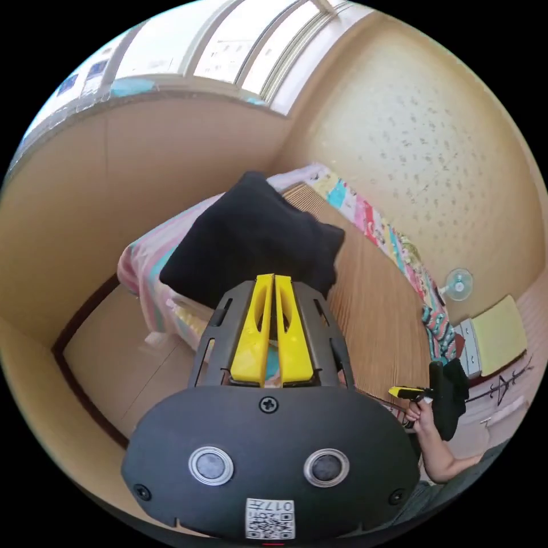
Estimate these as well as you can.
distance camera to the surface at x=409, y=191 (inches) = 51.4
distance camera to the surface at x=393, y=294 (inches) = 32.0
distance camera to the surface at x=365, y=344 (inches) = 20.8
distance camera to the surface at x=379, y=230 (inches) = 51.8
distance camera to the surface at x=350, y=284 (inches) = 25.9
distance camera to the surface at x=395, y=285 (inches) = 35.2
